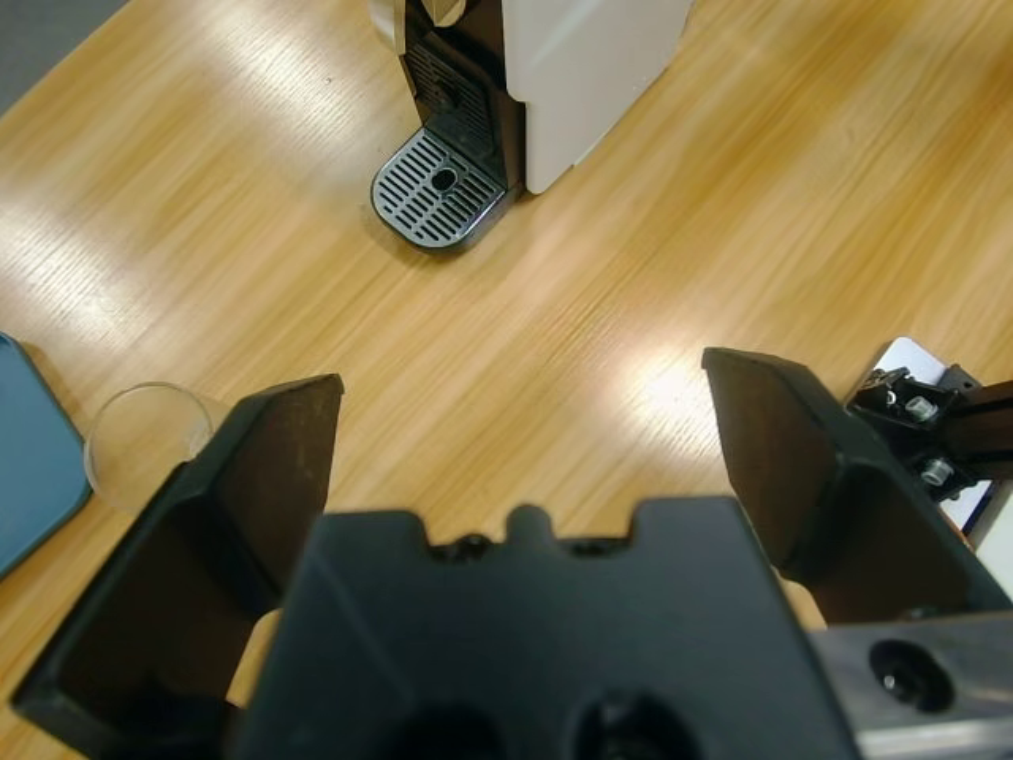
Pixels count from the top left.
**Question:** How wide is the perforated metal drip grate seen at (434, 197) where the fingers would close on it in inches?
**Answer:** ~3.2 in

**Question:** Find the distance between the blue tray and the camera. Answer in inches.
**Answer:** ~13.0 in

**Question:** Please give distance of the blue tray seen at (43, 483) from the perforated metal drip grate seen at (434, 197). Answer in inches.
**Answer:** ~13.8 in

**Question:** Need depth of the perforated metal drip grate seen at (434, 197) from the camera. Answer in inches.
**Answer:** ~13.5 in

